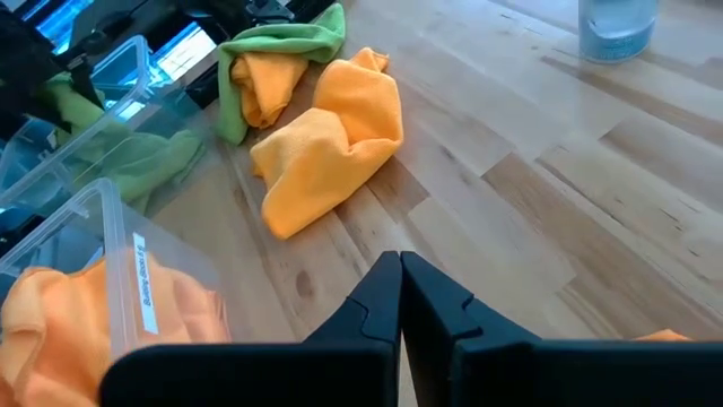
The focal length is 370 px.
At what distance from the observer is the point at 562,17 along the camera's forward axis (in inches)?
15.52

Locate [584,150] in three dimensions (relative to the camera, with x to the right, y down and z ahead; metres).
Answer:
(0.184, -0.046, 0.309)

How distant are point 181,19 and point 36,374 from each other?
35.77 inches

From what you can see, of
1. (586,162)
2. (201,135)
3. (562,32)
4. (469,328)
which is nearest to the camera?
(469,328)

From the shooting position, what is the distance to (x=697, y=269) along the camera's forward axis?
0.236 m

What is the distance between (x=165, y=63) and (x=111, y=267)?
2.572 ft

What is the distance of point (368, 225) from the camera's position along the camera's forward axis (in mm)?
368

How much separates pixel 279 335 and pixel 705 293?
0.327 m

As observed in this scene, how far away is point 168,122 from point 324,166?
299 mm

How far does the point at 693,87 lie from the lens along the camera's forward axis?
296mm

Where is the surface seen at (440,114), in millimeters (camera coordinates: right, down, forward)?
(79, -98, 401)

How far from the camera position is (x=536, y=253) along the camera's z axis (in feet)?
0.934

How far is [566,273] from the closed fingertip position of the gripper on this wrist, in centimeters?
21.2

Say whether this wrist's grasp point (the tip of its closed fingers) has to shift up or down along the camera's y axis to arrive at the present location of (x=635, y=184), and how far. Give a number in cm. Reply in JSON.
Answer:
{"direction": "up", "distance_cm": 3.4}

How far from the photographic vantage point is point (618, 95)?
321 millimetres

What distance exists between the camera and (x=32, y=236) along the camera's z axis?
0.344 m

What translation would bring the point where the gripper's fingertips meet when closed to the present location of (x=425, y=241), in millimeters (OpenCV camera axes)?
(42, 14, 223)

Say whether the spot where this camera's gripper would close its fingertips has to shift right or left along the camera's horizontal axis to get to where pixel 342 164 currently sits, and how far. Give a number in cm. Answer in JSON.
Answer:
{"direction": "left", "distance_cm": 3.5}

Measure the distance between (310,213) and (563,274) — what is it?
0.786 ft

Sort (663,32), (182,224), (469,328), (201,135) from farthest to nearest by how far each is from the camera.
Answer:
(201,135) > (182,224) > (663,32) > (469,328)

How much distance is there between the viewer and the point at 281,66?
1.690 ft

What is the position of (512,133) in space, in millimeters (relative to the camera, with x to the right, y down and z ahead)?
(138, -67, 349)

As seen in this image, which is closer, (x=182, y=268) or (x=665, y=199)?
(x=665, y=199)

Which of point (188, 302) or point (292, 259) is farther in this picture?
point (292, 259)

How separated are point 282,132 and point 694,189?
0.377m

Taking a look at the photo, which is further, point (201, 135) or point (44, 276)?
point (201, 135)

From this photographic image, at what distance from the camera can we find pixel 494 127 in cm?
36.2
